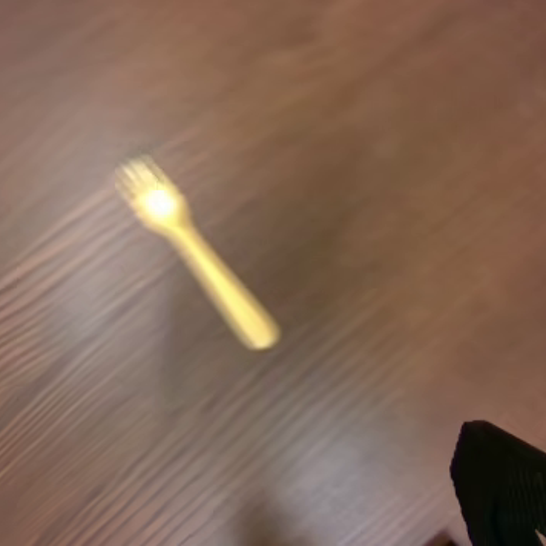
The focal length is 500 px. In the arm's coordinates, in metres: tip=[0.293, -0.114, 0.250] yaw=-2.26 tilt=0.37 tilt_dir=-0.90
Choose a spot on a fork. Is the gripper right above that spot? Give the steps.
Fork: pixel (146, 187)
Where the gripper would land: (182, 292)
Error right in the image ≈ -0.024 m
Error up in the image ≈ 0.073 m
Image right, in the arm's axes = (cos(yaw), sin(yaw)) = (cos(-2.26), sin(-2.26)) = (-0.636, -0.772)
Image up, in the arm's axes = (-sin(yaw), cos(yaw)) = (0.772, -0.636)
Move = error right × image right + error up × image up = -0.024 × (-0.636, -0.772) + 0.073 × (0.772, -0.636) = (0.072, -0.028) m
Goal = tip + move = (0.293, -0.114) + (0.072, -0.028) = (0.365, -0.142) m
Distance to move = √(0.072² + (-0.028)²) = 0.077 m
Lined up (within 0.02 m)? 0.077 ≥ 0.02, so no
